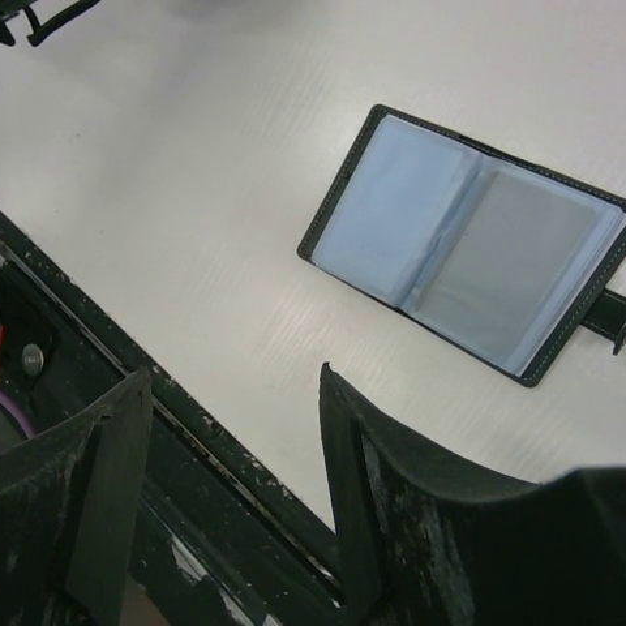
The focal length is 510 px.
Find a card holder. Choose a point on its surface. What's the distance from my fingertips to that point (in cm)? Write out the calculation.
Where the fingertips would meet: at (234, 383), depth ≈ 14.9 cm
Card holder: at (496, 251), depth ≈ 27.4 cm
Forward = object depth - fingertip depth = 27.4 - 14.9 = 12.5 cm
Right of the fingertips ≈ 13.6 cm
Down from the fingertips ≈ -5.4 cm
Distance = √(forward² + right² + down²) = √(12.5² + 13.6² + (-5.4)²) = 19.2 cm
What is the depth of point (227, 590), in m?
0.37
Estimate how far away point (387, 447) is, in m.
0.09
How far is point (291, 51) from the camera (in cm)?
33.9
